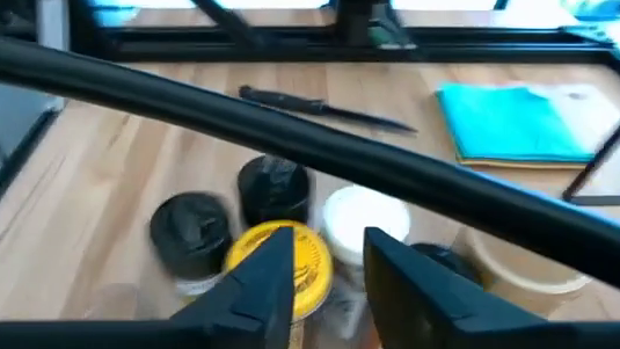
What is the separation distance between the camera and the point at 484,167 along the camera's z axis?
386mm

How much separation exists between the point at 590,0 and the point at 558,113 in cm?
327.7

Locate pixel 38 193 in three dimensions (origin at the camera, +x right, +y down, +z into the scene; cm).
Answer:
(-25.1, 1.7, 33.5)

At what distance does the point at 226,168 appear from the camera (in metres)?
0.369

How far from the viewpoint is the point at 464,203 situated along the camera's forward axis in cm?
7.1

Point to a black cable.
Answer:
[264,130]

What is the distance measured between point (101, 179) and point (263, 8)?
1.403 ft

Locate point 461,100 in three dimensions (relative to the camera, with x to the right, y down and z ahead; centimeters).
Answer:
(17.6, -8.6, 44.3)

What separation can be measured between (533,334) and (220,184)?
1.085ft

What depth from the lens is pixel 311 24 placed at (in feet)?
1.956

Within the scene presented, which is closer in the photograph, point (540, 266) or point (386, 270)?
point (386, 270)

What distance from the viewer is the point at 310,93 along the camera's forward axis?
471 millimetres

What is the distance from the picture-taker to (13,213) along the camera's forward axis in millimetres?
316

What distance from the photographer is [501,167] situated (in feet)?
1.271

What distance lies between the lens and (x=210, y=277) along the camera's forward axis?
0.194m

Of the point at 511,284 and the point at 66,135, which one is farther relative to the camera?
the point at 66,135

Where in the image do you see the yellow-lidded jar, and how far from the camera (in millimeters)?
(312, 271), 172 millimeters

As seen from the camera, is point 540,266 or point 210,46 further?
point 210,46
